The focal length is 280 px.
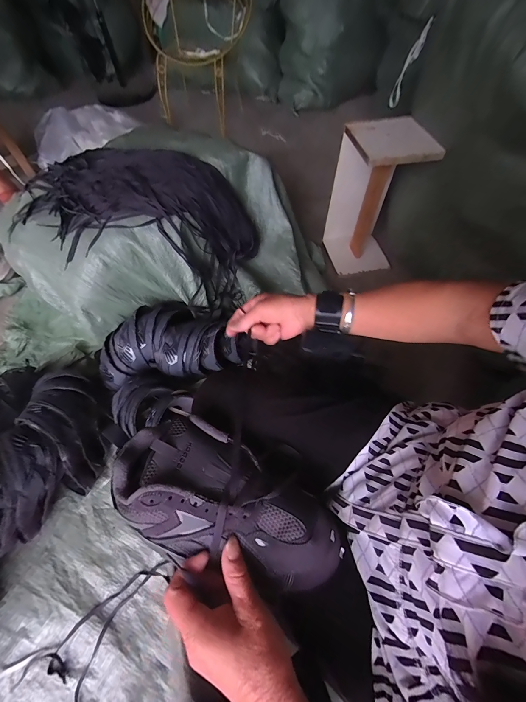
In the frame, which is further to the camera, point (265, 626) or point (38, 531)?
point (38, 531)

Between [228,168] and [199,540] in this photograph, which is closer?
[199,540]

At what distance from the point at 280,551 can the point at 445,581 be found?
0.457 feet

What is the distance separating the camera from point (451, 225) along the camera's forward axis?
85.9 centimetres

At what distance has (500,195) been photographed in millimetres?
702

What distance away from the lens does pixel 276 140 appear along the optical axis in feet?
5.931

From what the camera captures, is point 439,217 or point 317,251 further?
point 317,251

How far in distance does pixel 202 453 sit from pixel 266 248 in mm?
859

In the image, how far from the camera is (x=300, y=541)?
27.0 cm

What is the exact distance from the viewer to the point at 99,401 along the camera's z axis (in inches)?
28.49

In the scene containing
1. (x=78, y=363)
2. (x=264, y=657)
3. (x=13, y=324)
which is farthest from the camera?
(x=13, y=324)

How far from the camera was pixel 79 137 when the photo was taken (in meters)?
1.316

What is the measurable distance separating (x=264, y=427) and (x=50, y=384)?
62.6 cm

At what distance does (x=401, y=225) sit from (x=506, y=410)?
93.8 cm

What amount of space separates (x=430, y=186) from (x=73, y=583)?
1.332m

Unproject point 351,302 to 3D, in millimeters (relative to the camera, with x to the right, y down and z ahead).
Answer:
(120, -66, 385)

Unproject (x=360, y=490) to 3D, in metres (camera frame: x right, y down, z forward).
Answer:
(0.114, 0.164, 0.334)

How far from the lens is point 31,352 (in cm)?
89.3

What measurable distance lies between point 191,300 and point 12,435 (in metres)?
0.522

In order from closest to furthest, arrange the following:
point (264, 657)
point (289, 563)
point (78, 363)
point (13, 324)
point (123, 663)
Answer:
point (264, 657), point (289, 563), point (123, 663), point (78, 363), point (13, 324)

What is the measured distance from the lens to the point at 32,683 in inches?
20.79

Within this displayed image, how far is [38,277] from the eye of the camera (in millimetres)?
773

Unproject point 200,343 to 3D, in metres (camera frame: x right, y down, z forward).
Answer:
(-0.168, -0.019, 0.759)
